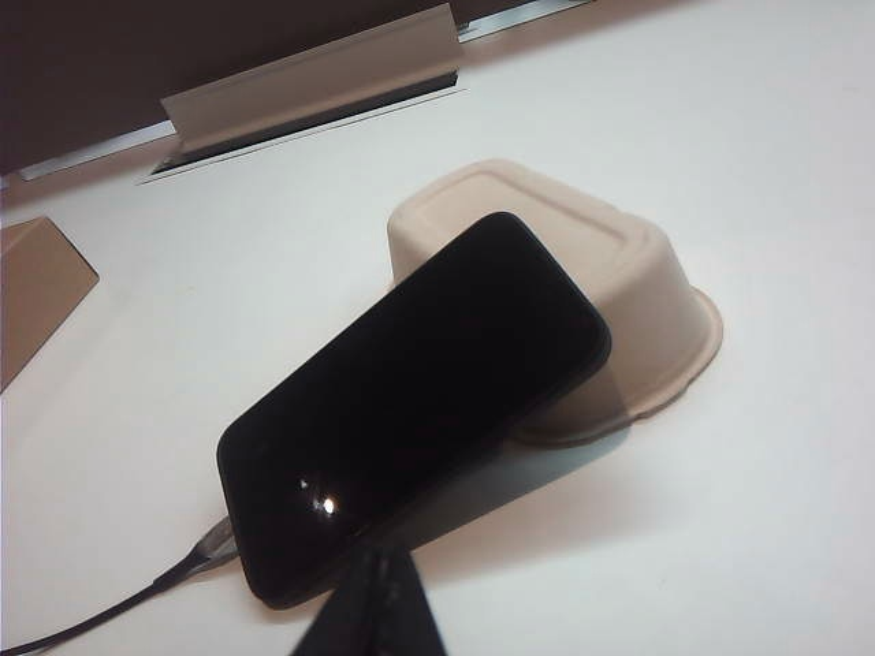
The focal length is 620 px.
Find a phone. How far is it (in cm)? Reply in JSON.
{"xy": [487, 334], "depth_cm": 22.9}
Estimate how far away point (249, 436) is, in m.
0.26
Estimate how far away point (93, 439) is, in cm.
35.5
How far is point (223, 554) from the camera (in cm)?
25.9
